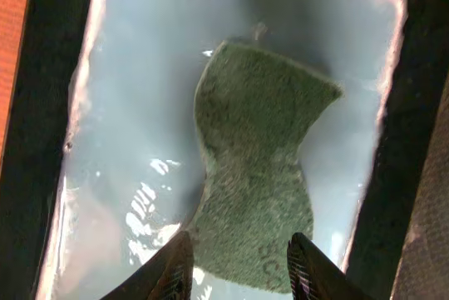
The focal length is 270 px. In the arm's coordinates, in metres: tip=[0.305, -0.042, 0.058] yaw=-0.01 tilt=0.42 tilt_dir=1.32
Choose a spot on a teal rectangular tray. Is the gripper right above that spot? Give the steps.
Teal rectangular tray: pixel (6, 167)
Where the gripper would land: (230, 214)
Gap right in the picture ≈ -0.093 m
Gap up in the picture ≈ 0.025 m
Picture right, in the arm's axes = (cos(yaw), sin(yaw)) = (cos(-0.01), sin(-0.01)) = (1.000, -0.010)
Picture up, in the arm's axes = (-sin(yaw), cos(yaw)) = (0.010, 1.000)
Move = gap right · picture right + gap up · picture up = -0.093 · (1.000, -0.010) + 0.025 · (0.010, 1.000) = (-0.093, 0.026) m
Target = tip + move = (0.305, -0.042) + (-0.093, 0.026) = (0.212, -0.016) m
Distance to move = √((-0.093)² + 0.026²) = 0.097 m
Lined up (within 0.02 m)? 0.097 ≥ 0.02, so no
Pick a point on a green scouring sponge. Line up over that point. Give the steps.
Green scouring sponge: pixel (255, 150)
Where the gripper would land: (230, 214)
Gap right in the picture ≈ 0.013 m
Gap up in the picture ≈ 0.031 m
Picture right, in the arm's axes = (cos(yaw), sin(yaw)) = (cos(-0.01), sin(-0.01)) = (1.000, -0.010)
Picture up, in the arm's axes = (-sin(yaw), cos(yaw)) = (0.010, 1.000)
Move = gap right · picture right + gap up · picture up = 0.013 · (1.000, -0.010) + 0.031 · (0.010, 1.000) = (0.013, 0.031) m
Target = tip + move = (0.305, -0.042) + (0.013, 0.031) = (0.318, -0.011) m
Distance to move = √(0.013² + 0.031²) = 0.034 m
Lined up already (within 0.02 m)? 0.034 ≥ 0.02, so no
